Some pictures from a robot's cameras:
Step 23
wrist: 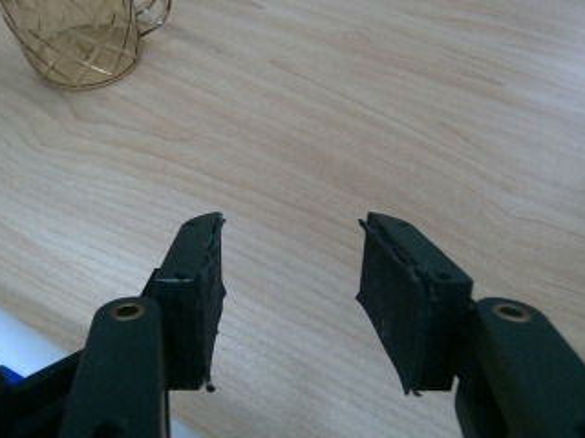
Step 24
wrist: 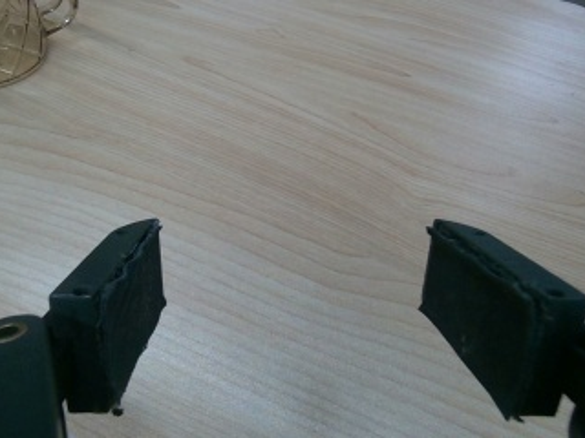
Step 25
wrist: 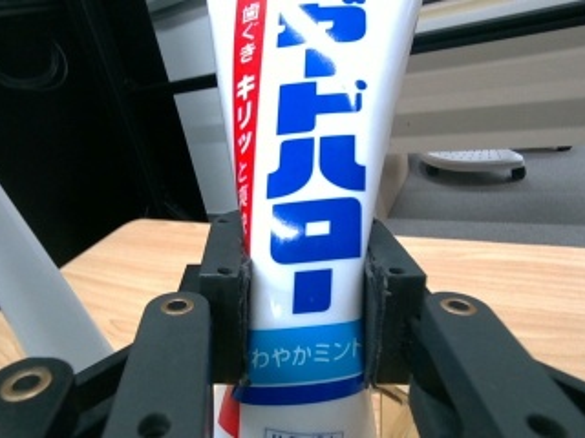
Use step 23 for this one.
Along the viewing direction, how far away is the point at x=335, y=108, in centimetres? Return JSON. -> {"result_cm": 24}
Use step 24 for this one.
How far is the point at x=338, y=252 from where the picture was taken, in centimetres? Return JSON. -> {"result_cm": 19}
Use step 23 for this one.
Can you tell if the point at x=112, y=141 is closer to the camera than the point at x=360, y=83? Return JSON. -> {"result": true}
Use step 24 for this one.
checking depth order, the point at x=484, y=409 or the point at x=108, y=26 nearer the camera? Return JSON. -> {"result": "point at x=484, y=409"}
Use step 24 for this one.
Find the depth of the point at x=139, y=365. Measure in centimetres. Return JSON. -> {"result_cm": 15}
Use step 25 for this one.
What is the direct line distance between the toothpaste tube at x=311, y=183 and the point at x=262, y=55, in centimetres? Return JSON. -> {"result_cm": 3}
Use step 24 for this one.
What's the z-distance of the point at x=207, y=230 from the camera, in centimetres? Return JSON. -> {"result_cm": 19}
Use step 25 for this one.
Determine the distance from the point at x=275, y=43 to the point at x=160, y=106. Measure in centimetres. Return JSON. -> {"result_cm": 143}
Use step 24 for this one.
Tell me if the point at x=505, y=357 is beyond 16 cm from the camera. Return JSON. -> {"result": false}
